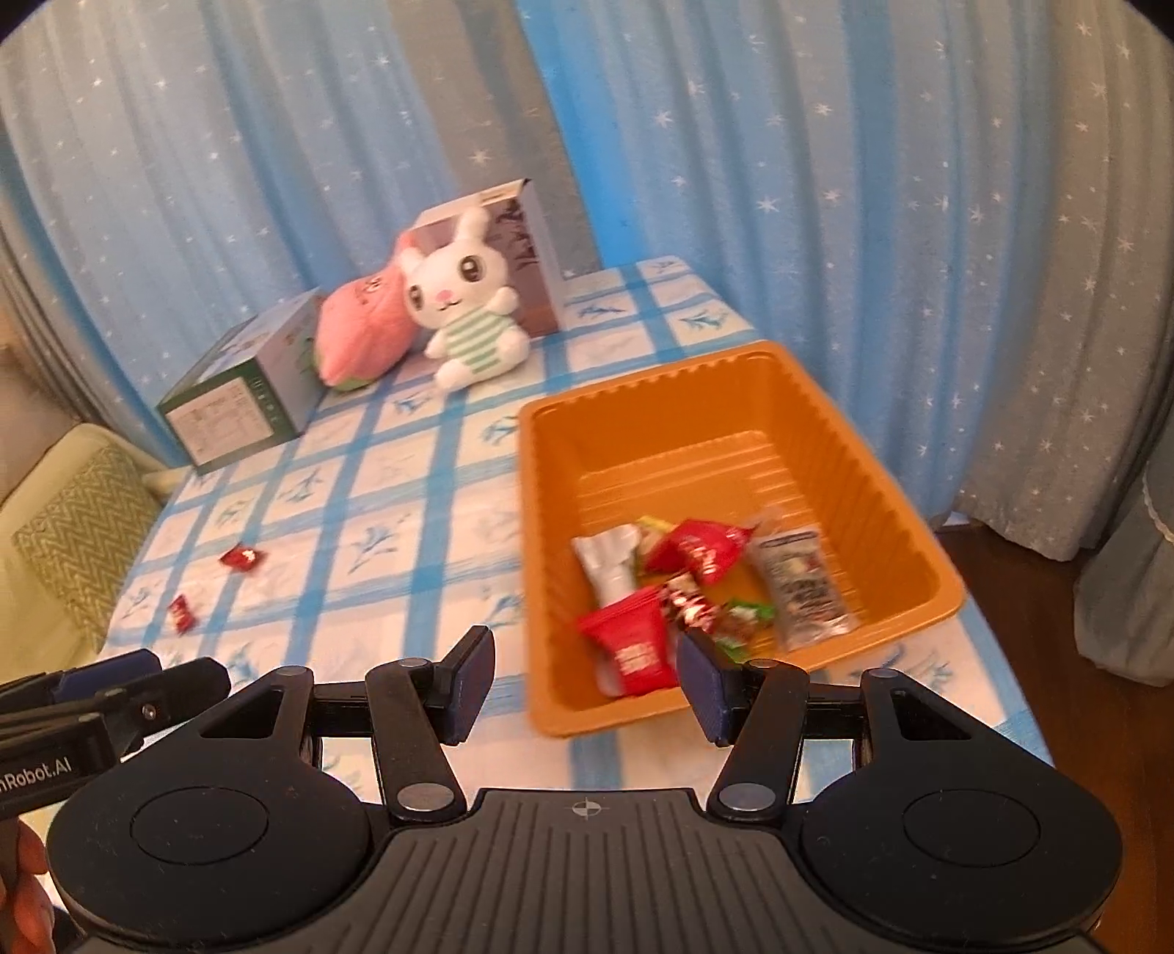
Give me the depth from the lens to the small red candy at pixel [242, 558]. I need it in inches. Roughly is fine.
~19 inches
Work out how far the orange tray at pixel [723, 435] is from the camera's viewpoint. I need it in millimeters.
~436 millimeters
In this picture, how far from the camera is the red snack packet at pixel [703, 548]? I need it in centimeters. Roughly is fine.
~32 centimeters
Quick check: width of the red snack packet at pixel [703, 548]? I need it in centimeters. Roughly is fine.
~3 centimeters
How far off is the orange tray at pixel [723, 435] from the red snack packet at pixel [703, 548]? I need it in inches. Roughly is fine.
~6 inches
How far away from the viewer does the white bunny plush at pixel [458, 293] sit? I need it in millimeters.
~538 millimeters
